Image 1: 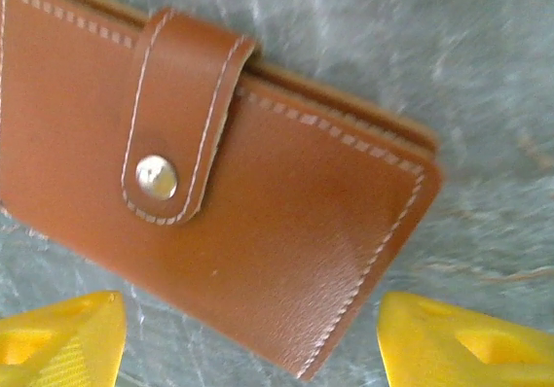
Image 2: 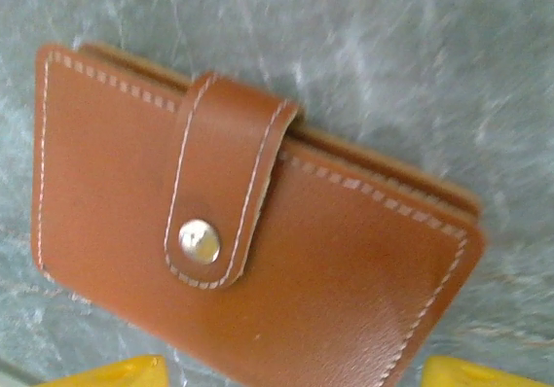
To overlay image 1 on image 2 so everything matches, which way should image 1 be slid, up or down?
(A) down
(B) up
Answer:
(A) down
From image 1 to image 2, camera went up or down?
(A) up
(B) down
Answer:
(A) up
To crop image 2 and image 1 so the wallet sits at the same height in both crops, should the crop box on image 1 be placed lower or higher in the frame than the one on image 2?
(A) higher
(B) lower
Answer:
(A) higher
